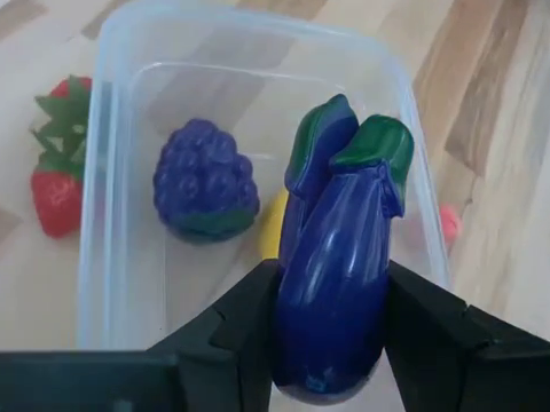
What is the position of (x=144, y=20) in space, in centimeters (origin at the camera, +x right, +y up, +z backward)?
(-4.4, 6.3, -12.9)

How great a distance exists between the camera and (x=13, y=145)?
0.184 m

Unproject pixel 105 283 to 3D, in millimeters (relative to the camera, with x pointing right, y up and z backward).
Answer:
(-47, -22, -105)

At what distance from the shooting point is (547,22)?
0.355 meters

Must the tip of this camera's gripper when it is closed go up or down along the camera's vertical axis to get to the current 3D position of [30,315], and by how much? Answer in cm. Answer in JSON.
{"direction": "down", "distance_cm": 2.9}

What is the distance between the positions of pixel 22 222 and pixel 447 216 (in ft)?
0.753

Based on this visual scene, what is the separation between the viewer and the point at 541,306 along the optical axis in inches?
9.98

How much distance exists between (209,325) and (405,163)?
2.31 inches

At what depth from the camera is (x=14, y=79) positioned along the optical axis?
0.194m

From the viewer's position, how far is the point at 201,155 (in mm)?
160

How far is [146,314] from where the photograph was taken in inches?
7.09

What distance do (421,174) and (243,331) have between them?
0.114 m

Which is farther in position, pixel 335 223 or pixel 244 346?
pixel 335 223

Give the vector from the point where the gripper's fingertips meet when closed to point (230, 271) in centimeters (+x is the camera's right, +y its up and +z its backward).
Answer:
(-3.8, -1.5, -8.8)

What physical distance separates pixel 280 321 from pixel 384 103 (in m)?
0.117

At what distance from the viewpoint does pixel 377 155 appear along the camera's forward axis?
8.5cm

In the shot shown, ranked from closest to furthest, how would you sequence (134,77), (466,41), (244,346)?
(244,346) < (134,77) < (466,41)

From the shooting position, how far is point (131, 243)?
187 millimetres

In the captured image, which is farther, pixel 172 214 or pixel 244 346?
pixel 172 214

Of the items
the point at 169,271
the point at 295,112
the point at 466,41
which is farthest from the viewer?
the point at 466,41

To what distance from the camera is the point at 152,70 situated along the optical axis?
14.6cm

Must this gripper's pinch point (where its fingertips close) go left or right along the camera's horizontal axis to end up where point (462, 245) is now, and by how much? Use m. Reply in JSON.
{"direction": "right", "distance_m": 0.113}

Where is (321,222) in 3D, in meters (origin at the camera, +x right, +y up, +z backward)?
(0.011, -0.004, -0.083)

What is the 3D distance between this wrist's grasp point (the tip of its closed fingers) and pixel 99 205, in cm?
7.0

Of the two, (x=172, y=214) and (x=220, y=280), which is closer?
(x=172, y=214)

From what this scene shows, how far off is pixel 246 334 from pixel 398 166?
2.06 inches

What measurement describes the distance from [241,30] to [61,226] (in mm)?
116
